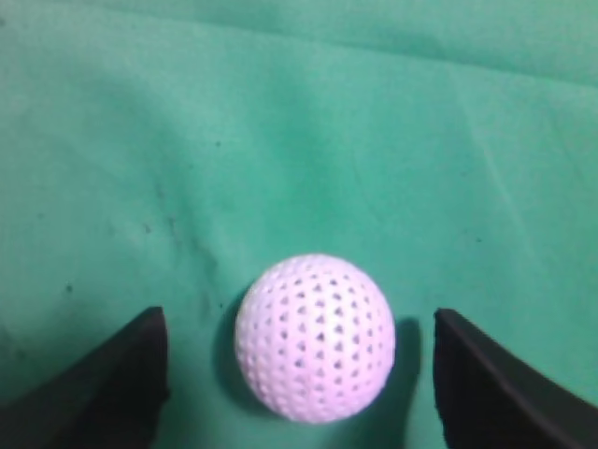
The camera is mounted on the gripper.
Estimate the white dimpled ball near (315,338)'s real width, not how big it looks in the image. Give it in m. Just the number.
0.040

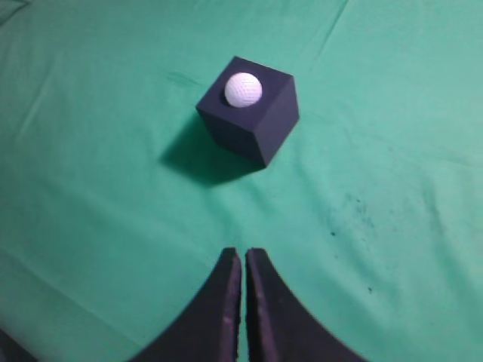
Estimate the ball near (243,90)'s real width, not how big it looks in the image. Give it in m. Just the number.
0.040

